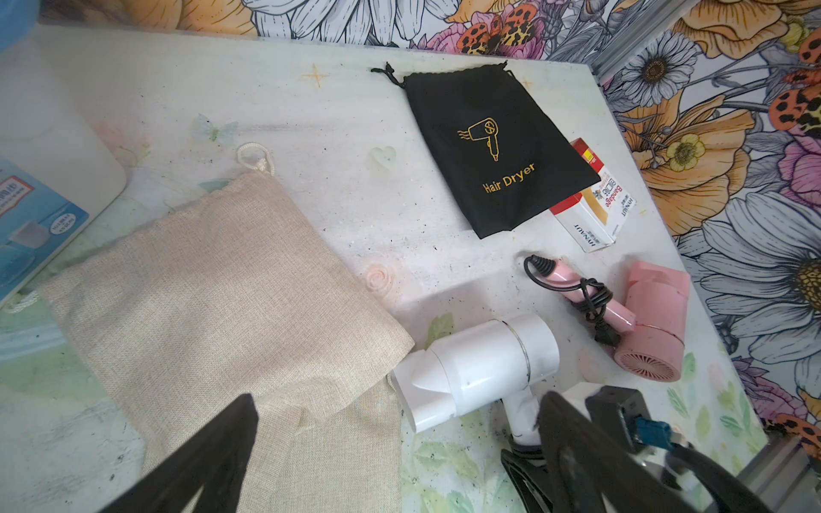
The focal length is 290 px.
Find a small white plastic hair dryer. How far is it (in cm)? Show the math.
Position in the image: (480, 364)
Edges: (399, 363), (540, 380)
Span in the image = √((540 - 399)² + (380 - 363)²) = 142 px
Physical span ≈ 14.8 cm
Distance = focal length · physical span / span in the image = 290 · 14.8 / 142 = 30.2 cm
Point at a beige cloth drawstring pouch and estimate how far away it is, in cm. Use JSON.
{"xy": [213, 289], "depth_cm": 27.4}
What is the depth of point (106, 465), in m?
0.219
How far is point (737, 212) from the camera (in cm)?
51.6
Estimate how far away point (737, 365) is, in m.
0.547
